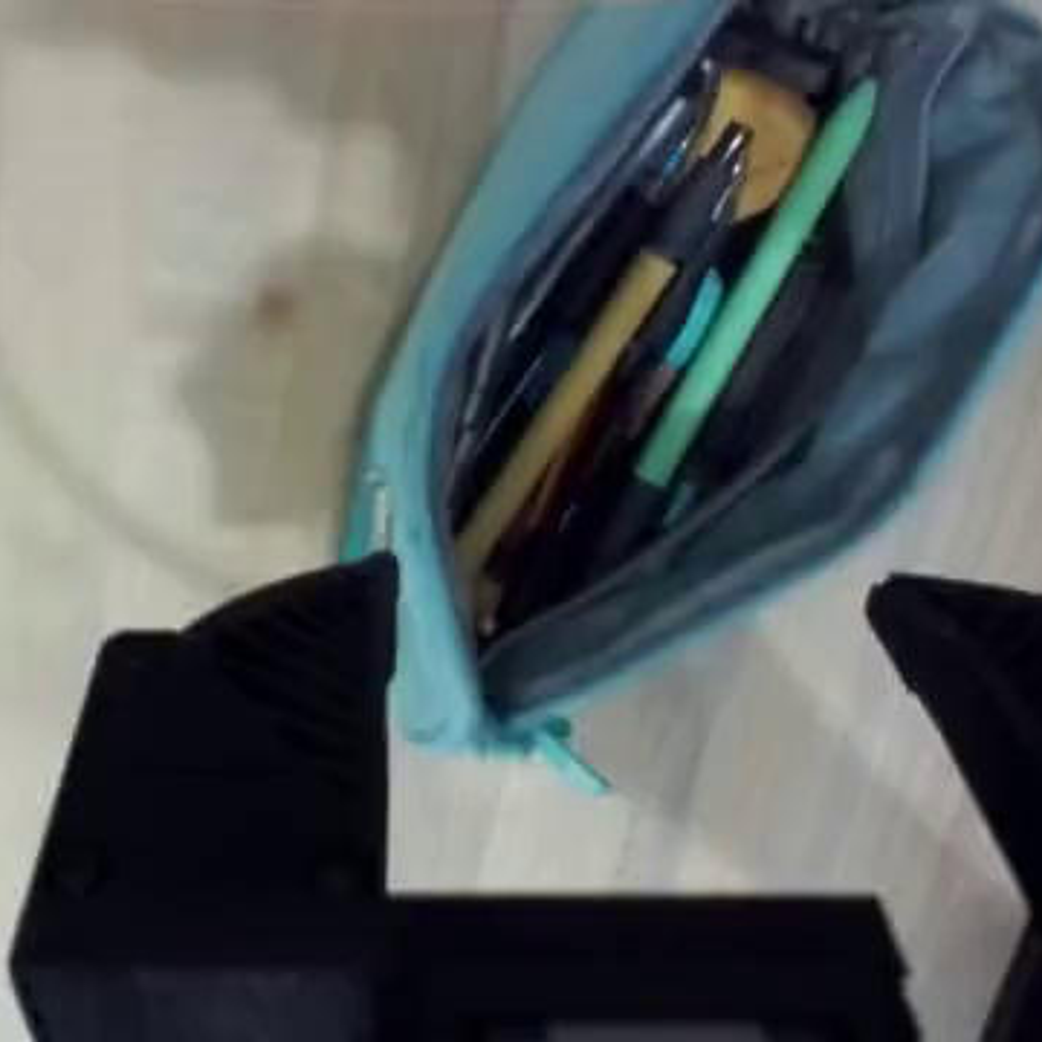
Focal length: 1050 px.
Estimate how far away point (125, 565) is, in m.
0.332
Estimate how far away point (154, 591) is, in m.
0.335
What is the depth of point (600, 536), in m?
0.295
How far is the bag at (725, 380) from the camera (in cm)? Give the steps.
True size ~ 12.7 cm
Edges: (463, 212), (902, 493)
Apparent size = sqrt((902 - 463)**2 + (493 - 212)**2) = 521 px
Depth = focal length * true size / apparent size = 1050 * 12.7 / 521 = 25.6 cm
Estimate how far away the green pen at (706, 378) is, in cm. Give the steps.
True size ~ 13.9 cm
Edges: (604, 563), (870, 82)
Apparent size = sqrt((870 - 604)**2 + (563 - 82)**2) = 550 px
Depth = focal length * true size / apparent size = 1050 * 13.9 / 550 = 26.5 cm
